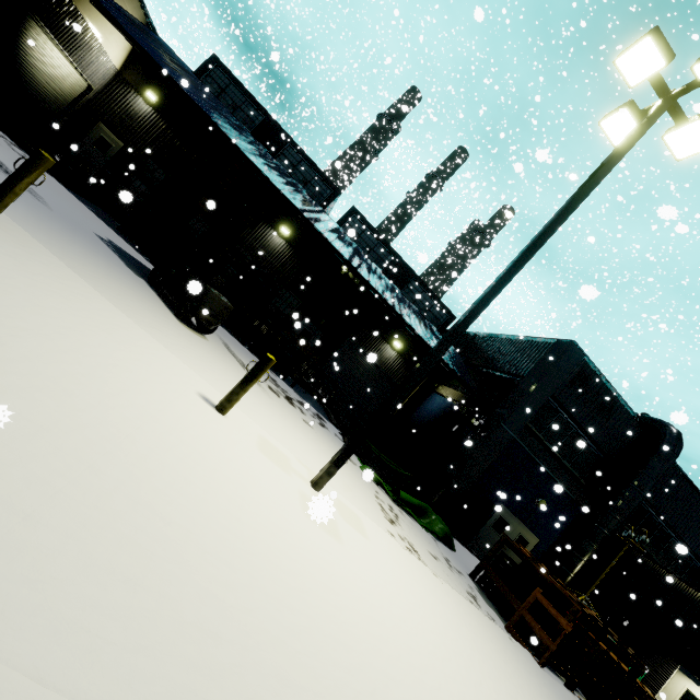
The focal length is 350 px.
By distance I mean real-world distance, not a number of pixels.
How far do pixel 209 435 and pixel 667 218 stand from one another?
5.14 meters

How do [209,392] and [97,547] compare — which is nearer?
[97,547]

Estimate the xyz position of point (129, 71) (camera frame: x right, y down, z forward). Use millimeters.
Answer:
(-11226, -14179, 17828)

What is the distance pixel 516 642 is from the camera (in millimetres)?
7988

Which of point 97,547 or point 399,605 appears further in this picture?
point 399,605

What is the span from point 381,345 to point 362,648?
62.2 ft

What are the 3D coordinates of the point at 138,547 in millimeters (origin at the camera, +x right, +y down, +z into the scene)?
(-1370, 1278, 2266)

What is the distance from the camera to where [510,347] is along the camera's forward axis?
19703 millimetres

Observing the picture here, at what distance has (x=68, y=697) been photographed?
143 cm

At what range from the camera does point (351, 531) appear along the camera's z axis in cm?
561

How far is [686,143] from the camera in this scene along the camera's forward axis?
22.6 feet

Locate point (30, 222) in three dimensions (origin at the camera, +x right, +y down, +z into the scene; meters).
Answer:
(-5.93, -2.36, 6.48)

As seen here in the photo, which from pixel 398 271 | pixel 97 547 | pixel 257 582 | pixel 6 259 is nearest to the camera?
pixel 97 547

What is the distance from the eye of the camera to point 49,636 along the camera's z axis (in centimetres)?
154

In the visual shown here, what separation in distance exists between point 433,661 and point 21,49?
2303cm

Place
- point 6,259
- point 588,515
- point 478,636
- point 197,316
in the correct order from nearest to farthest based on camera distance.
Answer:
point 6,259
point 478,636
point 197,316
point 588,515

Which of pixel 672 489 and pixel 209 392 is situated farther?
pixel 672 489

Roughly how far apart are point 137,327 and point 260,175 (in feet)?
34.1

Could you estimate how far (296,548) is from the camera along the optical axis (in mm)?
3854

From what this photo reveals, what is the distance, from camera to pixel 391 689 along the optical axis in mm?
3064

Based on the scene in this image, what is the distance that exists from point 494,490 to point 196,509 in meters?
16.0

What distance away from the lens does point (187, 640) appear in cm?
201

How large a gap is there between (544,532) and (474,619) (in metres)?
12.5
